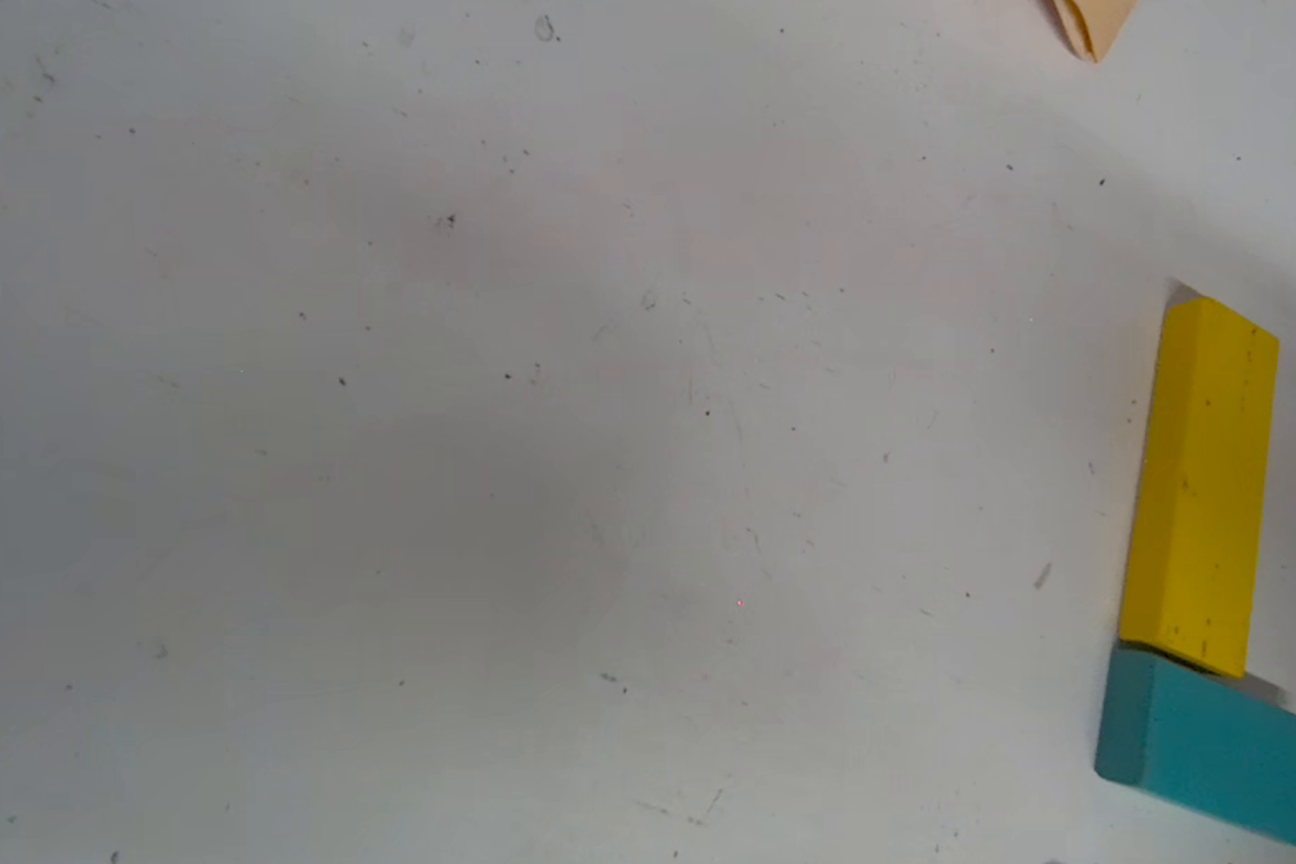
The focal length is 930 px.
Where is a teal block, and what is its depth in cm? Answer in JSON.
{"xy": [1192, 740], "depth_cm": 22.2}
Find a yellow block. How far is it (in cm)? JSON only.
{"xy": [1192, 556], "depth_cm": 23.5}
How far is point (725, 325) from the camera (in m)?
0.209
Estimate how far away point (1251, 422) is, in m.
0.251
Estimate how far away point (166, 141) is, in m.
0.169
